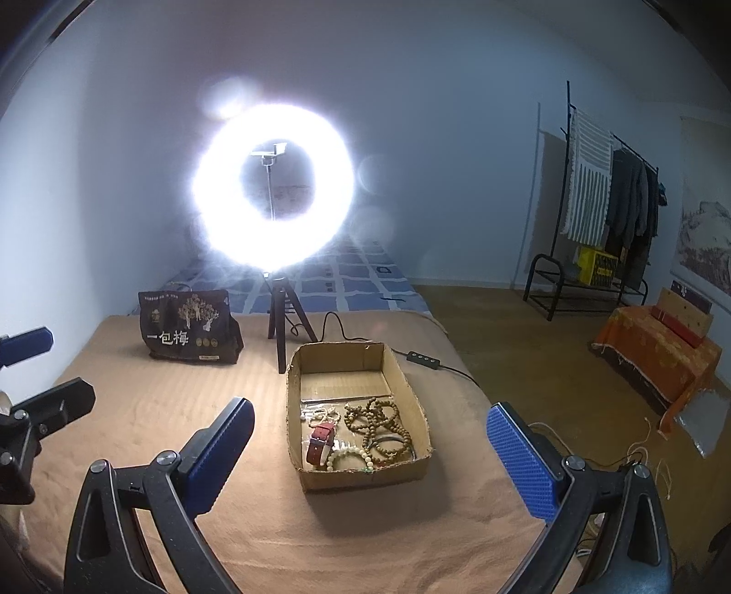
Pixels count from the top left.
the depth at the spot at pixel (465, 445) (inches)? I'd estimate 15.0 inches.
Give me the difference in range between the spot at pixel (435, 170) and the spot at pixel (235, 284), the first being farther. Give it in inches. by 26.3 inches
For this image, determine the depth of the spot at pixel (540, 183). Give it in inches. The spot at pixel (540, 183) sits about 65.7 inches away.
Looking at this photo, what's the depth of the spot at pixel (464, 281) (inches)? Maybe 78.2 inches.
